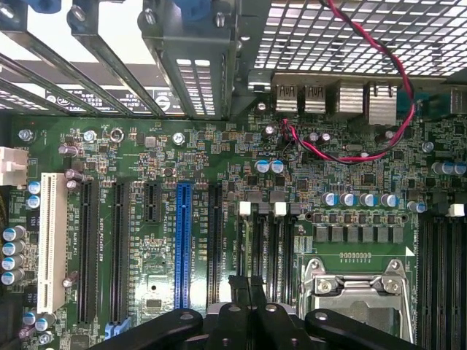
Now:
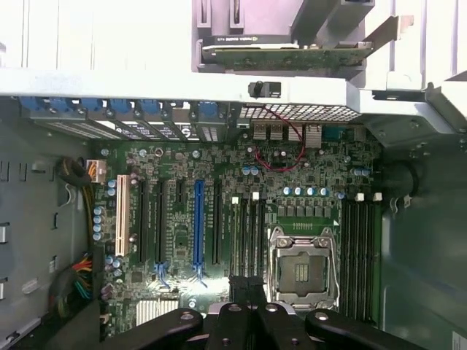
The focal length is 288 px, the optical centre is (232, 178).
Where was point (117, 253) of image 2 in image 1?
[41, 308]
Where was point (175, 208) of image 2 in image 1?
[144, 229]
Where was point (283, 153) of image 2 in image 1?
[326, 136]
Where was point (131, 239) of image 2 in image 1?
[67, 282]
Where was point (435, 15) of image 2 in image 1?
out of view
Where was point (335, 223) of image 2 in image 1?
[408, 252]
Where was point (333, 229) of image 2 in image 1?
[404, 262]
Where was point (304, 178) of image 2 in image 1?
[358, 178]
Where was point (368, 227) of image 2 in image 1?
[464, 260]
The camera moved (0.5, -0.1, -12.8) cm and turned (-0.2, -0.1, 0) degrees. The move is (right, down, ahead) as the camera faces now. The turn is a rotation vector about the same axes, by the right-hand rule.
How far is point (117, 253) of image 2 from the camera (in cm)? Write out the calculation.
Same point in image 1: (41, 308)
Lens distortion: small
With the camera's turn undone = (41, 308) rotated by (0.2, 0.1, 0) degrees = (42, 307)
Disparity in x = 42 - 117 = -75 px
Pixels from centre = 42 - 232 = -190 px
Depth = (focal length × move right - pixels from centre × move ahead) / disparity = (288 × 0.5 - (-190) × (-12.8)) / (-75) = (144 - 2432) / (-75) = -2288 / (-75) = 30.5 cm
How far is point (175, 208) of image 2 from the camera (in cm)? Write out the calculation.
Same point in image 1: (144, 229)
Lens distortion: small
With the camera's turn undone = (144, 229) rotated by (0.2, 0.1, 0) degrees = (145, 228)
Disparity in x = 145 - 175 = -30 px
Pixels from centre = 145 - 232 = -87 px
Depth = (focal length × move right - pixels from centre × move ahead) / disparity = (288 × 0.5 - (-87) × (-12.8)) / (-30) = (144 - 1113.6) / (-30) = -969.6 / (-30) = 32.3 cm
